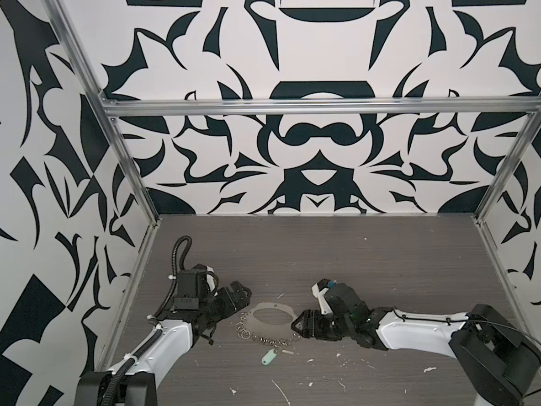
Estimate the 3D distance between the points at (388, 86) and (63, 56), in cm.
80.6
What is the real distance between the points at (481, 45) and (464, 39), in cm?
5.3
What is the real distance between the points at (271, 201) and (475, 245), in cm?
72.9
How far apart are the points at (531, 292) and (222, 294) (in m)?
0.890
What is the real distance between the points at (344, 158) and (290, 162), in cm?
17.3
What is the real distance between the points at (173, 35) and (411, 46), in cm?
57.2
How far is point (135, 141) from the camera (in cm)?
104.9
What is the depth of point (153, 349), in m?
0.524
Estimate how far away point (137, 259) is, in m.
1.178
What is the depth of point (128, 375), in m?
0.463
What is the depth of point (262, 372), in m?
0.886
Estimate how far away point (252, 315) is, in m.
0.979
